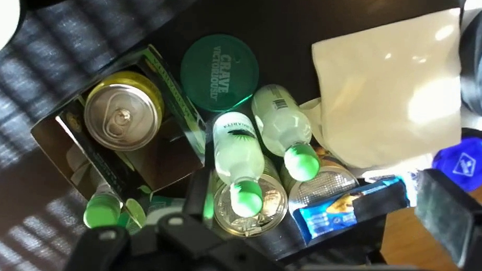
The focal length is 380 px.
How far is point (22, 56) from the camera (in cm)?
39.8
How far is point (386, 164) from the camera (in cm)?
47.4
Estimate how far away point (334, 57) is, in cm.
42.4
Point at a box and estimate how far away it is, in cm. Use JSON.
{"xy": [138, 172], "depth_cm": 34.2}
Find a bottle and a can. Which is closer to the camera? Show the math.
Bottle: pixel (282, 122), depth ≈ 35.0 cm
Can: pixel (124, 100), depth ≈ 28.4 cm
Depths: 28.4 < 35.0
Closer to the camera: can
